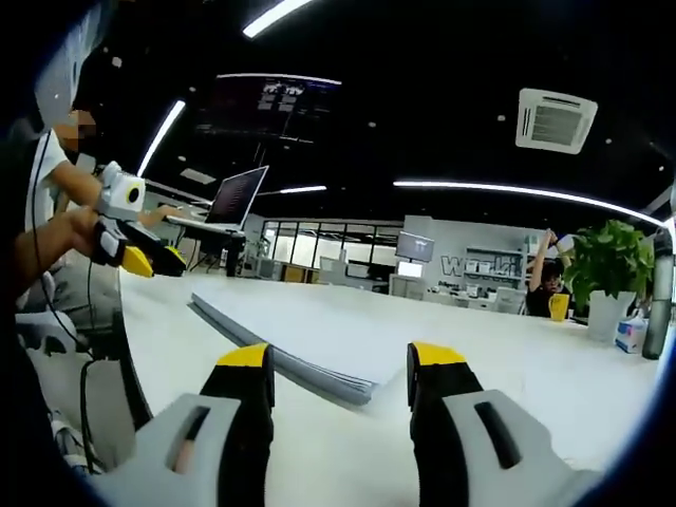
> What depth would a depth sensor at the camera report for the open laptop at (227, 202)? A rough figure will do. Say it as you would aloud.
seven hundred fifty-four millimetres
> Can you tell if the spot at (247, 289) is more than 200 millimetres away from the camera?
yes
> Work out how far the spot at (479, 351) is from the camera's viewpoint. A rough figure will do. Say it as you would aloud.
two hundred seventy-six millimetres
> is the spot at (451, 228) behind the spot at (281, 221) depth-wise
no
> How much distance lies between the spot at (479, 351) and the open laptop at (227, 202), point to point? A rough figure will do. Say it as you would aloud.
eight hundred seventy-two millimetres
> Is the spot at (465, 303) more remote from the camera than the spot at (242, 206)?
yes
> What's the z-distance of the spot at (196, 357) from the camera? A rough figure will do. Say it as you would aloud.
one hundred thirty-nine millimetres
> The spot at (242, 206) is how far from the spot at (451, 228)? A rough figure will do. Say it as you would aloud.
five thousand two hundred forty-five millimetres
